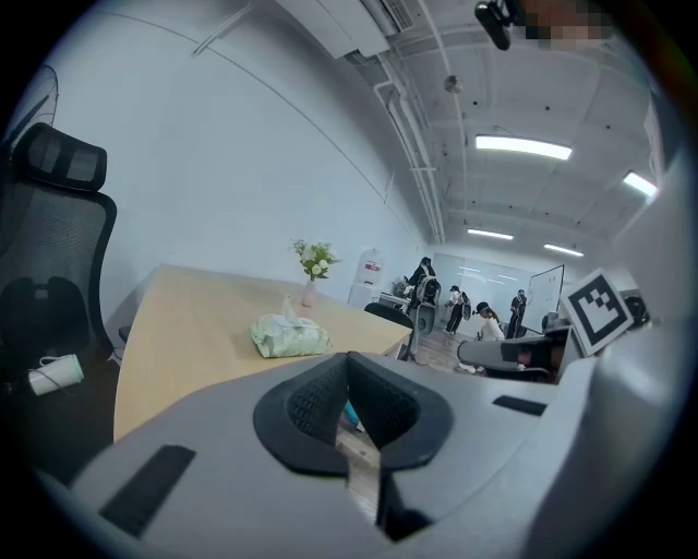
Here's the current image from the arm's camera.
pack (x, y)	<289, 336>
